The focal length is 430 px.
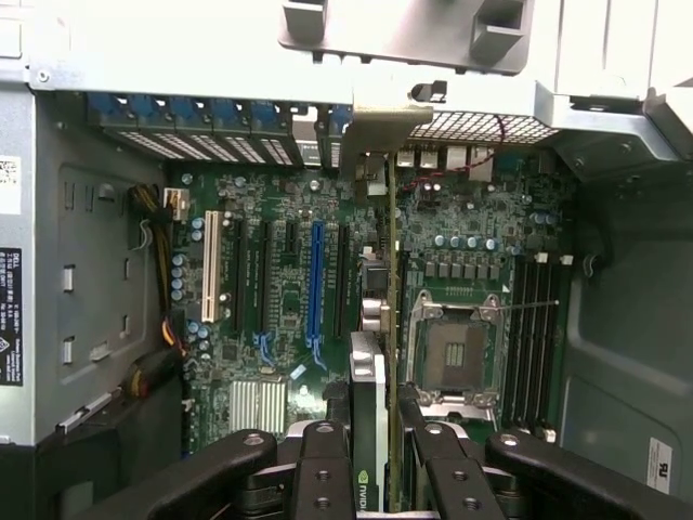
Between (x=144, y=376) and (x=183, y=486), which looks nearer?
(x=183, y=486)

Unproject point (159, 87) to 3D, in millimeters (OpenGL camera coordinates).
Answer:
(-81, 78, -185)

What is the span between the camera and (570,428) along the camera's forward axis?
338 mm

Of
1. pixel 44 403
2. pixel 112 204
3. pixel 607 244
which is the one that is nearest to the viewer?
pixel 44 403

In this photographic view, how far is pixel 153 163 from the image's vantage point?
30.9cm

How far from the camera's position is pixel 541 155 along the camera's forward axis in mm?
314

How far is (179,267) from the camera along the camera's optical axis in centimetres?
33.4

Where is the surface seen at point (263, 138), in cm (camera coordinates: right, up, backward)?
(-4.6, 7.2, -24.0)

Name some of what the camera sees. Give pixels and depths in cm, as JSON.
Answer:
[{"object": "processor socket", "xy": [450, 353], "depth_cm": 34.5}, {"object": "gpu", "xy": [375, 390], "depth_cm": 13.0}]

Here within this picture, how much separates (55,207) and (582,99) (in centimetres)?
26.2

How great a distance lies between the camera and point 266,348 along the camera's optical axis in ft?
1.106

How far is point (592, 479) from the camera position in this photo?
0.084m

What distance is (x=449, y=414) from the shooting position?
0.342m

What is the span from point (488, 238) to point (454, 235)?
2.8 cm

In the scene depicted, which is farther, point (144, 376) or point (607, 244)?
point (607, 244)

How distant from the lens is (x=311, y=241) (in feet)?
1.109

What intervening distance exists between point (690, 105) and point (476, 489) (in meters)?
0.213

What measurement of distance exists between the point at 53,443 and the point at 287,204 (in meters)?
0.212
